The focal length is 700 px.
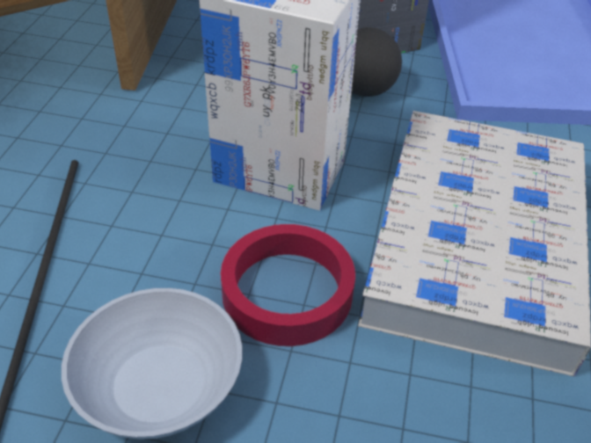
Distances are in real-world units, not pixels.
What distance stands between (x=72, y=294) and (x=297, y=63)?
0.756 feet

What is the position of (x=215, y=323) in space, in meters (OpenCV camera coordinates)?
(-0.053, 0.067, 0.464)

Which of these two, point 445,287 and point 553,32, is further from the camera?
point 553,32

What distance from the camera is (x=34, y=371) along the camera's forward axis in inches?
18.25

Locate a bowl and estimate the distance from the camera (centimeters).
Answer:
(151, 363), 46.5 centimeters

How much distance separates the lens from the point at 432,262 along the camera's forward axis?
19.41 inches

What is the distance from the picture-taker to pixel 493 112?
2.195 ft

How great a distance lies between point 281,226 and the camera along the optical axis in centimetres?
53.1

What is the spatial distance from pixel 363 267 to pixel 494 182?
130 millimetres

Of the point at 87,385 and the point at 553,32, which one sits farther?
the point at 553,32

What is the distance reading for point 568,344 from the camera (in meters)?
0.451

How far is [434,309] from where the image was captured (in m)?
0.462

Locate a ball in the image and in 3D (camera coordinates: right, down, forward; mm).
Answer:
(375,62), at (75, -149, 650)

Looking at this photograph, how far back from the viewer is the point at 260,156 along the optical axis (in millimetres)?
560

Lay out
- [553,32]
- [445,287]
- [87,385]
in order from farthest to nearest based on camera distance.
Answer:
1. [553,32]
2. [445,287]
3. [87,385]

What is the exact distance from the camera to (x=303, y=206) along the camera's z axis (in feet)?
1.905

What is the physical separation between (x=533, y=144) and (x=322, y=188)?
19.2cm

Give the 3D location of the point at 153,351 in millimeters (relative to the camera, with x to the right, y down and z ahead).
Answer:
(-95, 87, 472)

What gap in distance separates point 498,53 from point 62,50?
0.468 metres
